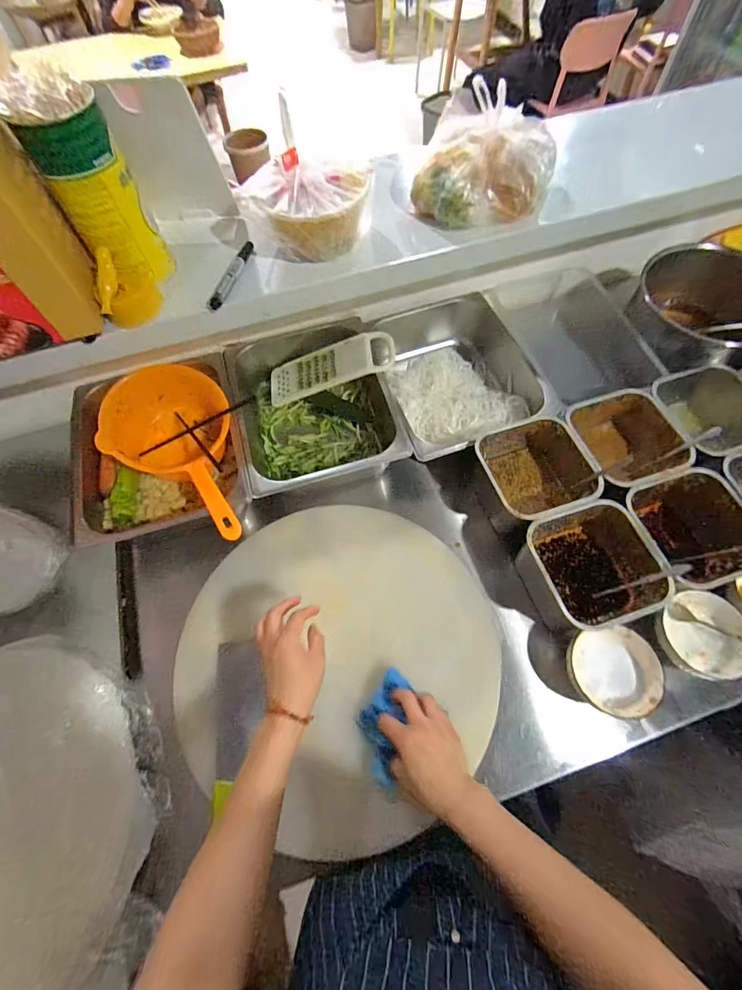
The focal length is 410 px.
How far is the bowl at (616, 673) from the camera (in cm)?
55.2
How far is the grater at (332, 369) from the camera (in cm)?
75.3
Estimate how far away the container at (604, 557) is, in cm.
59.3
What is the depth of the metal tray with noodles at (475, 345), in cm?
76.9
